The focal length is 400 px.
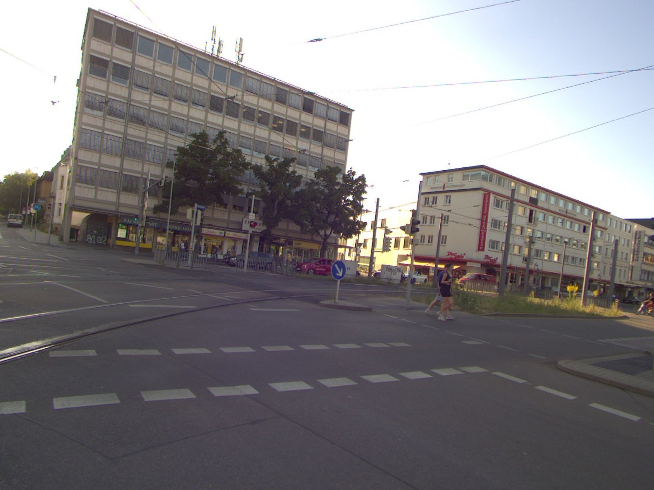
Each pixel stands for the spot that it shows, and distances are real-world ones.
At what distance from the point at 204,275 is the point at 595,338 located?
15.5 metres

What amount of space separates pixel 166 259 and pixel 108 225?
22.5 metres

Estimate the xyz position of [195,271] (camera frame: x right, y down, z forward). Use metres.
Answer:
(-6.86, 1.33, 20.71)

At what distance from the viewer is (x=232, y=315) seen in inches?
343

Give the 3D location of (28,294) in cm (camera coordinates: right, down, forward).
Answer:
(-609, 97, 795)

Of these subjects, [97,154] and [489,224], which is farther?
[489,224]

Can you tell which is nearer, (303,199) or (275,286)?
(275,286)

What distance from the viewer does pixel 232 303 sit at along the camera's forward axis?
34.3ft

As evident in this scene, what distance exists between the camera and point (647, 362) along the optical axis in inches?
402

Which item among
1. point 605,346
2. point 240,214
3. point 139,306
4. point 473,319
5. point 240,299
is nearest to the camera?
point 139,306

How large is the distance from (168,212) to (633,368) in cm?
3368

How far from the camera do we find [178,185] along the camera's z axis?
36711 mm

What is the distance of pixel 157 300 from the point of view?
9.42 meters

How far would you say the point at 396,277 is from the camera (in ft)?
111

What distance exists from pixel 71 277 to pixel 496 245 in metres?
56.2

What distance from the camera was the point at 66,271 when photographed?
1308 centimetres

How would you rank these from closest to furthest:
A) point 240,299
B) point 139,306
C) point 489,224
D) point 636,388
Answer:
point 636,388
point 139,306
point 240,299
point 489,224

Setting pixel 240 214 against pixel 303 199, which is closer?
pixel 303 199

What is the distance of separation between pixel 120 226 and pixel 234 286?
2634 centimetres

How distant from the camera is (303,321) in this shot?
9026mm

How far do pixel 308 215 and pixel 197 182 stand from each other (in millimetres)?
11656

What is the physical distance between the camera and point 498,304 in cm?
1958

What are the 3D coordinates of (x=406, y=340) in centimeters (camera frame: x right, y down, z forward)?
(162, 190, 832)
